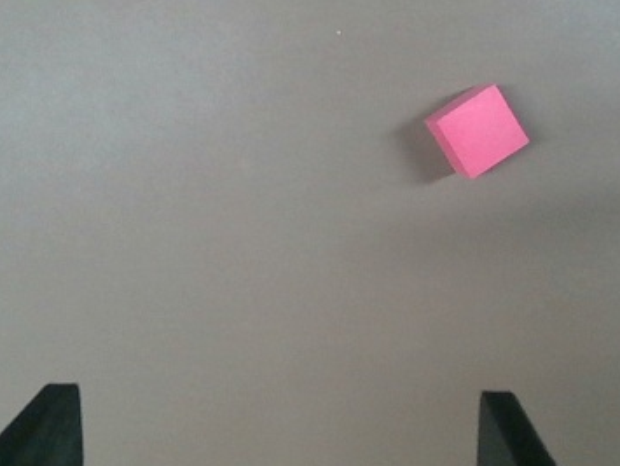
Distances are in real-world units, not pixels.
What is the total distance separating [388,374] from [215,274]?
0.637ft

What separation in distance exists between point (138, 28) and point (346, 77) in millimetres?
196

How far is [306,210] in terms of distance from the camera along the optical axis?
2.105ft

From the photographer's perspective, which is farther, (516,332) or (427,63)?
(516,332)

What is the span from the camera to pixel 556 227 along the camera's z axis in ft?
2.113

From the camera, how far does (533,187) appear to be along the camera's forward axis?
0.637 metres

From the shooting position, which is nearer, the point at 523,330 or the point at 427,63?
the point at 427,63

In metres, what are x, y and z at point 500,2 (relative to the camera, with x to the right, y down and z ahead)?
(0.176, -0.212, 0.603)

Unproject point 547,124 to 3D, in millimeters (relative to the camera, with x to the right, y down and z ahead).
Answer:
(224, -102, 625)

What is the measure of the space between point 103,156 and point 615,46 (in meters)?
0.489

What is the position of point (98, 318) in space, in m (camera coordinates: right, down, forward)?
(-0.203, 0.081, 0.663)

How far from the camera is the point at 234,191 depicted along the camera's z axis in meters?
0.638

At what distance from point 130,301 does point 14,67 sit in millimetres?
243

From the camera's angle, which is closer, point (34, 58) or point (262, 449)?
point (34, 58)

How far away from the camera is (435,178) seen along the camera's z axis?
0.635 m

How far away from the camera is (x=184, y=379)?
0.675 meters

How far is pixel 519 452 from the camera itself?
12.5 centimetres

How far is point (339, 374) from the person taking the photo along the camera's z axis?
67.3 cm

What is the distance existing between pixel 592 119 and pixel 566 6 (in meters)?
0.109

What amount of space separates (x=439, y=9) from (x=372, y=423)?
40.3 centimetres

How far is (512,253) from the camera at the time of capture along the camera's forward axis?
2.129 feet
